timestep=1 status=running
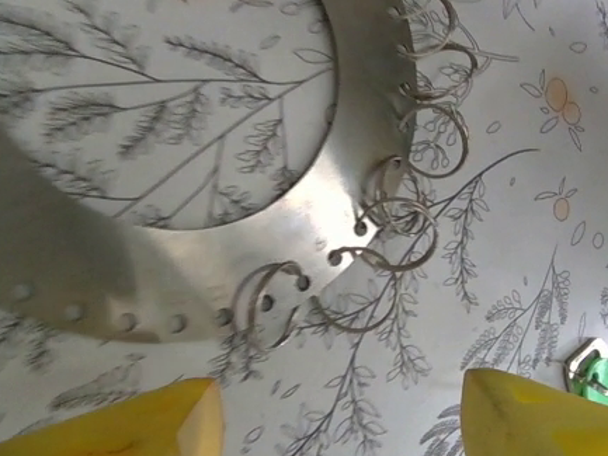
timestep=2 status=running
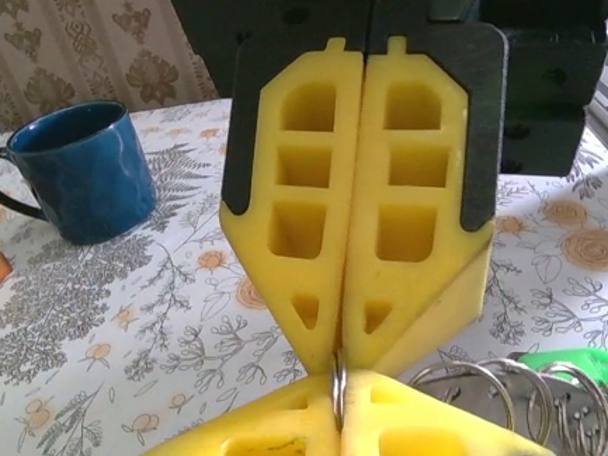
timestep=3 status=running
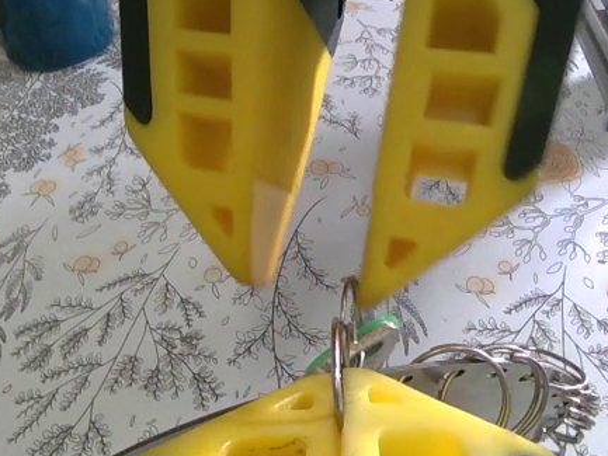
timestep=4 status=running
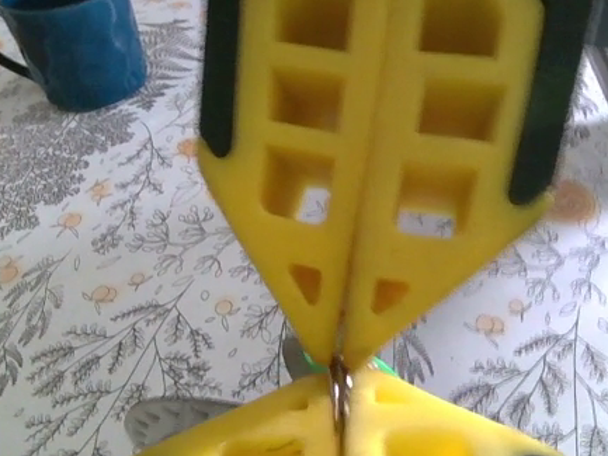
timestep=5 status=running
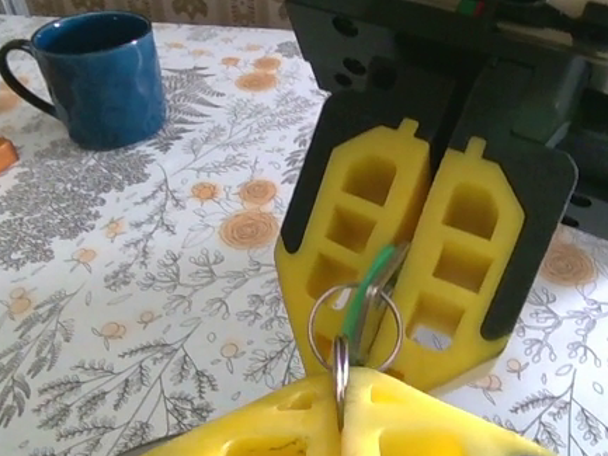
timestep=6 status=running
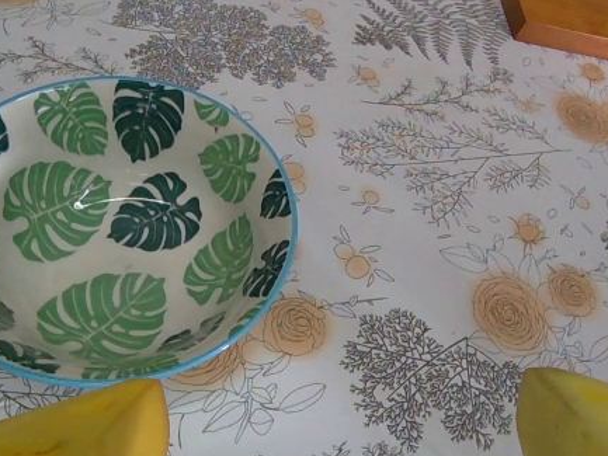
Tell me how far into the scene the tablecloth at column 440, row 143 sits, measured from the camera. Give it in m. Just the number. 0.314
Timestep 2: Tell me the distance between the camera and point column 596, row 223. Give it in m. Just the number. 0.337
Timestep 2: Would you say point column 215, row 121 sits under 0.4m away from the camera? no
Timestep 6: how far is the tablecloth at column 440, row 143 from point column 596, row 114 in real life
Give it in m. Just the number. 0.132
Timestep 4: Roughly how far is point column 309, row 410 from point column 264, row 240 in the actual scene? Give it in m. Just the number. 0.025
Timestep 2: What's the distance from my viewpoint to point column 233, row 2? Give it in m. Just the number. 0.123
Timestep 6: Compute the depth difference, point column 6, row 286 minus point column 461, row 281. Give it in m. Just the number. -0.066
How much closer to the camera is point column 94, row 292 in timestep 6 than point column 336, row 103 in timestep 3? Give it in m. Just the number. 0.151
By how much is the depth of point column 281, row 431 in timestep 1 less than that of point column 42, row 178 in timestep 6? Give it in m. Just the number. 0.074
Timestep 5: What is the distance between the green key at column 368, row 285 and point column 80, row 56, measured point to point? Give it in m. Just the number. 0.345
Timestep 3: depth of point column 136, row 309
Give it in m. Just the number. 0.273
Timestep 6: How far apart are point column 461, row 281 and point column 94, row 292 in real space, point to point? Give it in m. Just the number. 0.166
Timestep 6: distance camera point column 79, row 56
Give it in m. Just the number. 0.294
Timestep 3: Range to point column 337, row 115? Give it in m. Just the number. 0.360
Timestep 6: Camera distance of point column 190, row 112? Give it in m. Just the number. 0.223
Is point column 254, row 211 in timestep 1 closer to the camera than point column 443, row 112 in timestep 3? no
